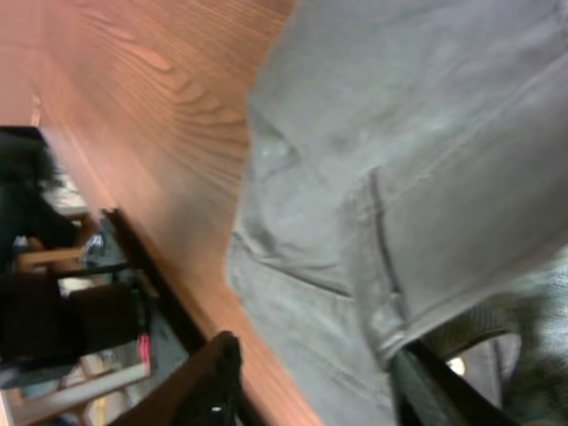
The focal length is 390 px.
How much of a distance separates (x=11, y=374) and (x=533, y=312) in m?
0.360

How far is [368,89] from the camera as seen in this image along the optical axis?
0.215m

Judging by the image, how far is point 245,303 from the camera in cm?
29.5

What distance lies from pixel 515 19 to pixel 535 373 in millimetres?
158

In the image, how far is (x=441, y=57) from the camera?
7.31 inches

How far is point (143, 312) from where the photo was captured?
399 millimetres

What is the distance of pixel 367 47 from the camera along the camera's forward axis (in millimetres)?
216

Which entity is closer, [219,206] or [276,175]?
[276,175]

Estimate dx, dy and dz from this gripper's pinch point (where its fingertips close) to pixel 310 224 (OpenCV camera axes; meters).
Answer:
(0.010, -0.027, 0.149)

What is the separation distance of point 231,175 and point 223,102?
2.52 inches

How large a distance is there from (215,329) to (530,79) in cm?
31.1

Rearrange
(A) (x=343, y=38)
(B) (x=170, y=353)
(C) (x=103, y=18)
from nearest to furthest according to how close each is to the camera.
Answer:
(A) (x=343, y=38) < (B) (x=170, y=353) < (C) (x=103, y=18)

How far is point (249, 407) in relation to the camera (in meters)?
0.329

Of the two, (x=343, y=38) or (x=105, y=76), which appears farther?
(x=105, y=76)

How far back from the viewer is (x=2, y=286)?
12.21 inches

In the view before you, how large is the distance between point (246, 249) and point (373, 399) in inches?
5.25

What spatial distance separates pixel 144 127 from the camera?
44.2 centimetres

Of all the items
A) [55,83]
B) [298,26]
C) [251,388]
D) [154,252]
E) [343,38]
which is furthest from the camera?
[55,83]

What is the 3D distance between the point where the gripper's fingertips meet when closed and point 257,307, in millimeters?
191

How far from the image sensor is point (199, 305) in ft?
1.241

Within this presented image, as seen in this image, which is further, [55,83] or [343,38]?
[55,83]

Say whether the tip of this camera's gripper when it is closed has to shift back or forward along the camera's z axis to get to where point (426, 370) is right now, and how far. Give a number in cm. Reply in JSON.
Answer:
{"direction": "back", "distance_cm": 2.6}

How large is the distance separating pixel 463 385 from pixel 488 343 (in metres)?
0.124

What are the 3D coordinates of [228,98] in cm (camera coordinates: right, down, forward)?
(-4.6, -9.6, 32.6)

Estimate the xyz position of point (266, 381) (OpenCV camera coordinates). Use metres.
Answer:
(-0.013, 0.136, 0.310)

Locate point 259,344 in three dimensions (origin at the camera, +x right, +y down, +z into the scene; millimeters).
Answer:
(-19, 107, 314)

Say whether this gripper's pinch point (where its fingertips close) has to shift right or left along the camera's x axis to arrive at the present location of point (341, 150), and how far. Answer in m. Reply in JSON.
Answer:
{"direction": "right", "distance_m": 0.027}
